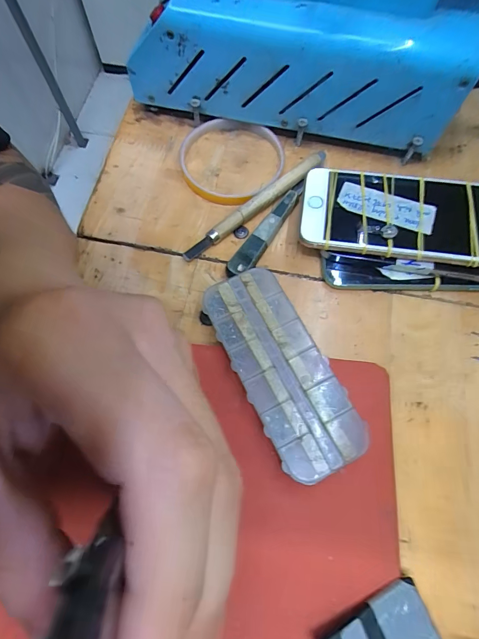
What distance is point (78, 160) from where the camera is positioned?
1.365 m

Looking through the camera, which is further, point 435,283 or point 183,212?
point 183,212

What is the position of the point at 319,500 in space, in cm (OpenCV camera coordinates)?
(4.3, 9.6, 18.7)

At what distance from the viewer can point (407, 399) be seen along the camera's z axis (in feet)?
0.708

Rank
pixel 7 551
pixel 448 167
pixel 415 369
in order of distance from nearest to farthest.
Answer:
pixel 7 551 < pixel 415 369 < pixel 448 167

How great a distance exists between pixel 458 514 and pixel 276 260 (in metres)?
0.186

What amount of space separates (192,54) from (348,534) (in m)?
0.314

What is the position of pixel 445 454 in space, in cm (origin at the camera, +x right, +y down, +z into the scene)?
(12.0, 7.9, 20.6)

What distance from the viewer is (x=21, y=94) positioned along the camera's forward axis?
114.9 cm

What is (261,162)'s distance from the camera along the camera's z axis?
0.282 m

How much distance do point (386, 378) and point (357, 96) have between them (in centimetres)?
19.2

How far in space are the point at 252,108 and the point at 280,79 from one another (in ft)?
0.111

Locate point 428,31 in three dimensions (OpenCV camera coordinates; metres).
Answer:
(0.108, -0.164, 0.201)

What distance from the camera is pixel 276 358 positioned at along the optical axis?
208 mm

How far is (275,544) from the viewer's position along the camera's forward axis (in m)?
0.183

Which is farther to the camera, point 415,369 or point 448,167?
point 448,167

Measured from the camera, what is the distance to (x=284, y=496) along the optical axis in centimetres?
18.9

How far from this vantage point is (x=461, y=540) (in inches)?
7.49

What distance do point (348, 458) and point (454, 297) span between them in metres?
0.138

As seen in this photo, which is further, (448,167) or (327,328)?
(448,167)

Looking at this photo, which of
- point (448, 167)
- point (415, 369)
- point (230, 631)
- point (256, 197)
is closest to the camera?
point (230, 631)

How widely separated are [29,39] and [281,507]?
4.899 feet

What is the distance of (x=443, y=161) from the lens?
28.5 cm
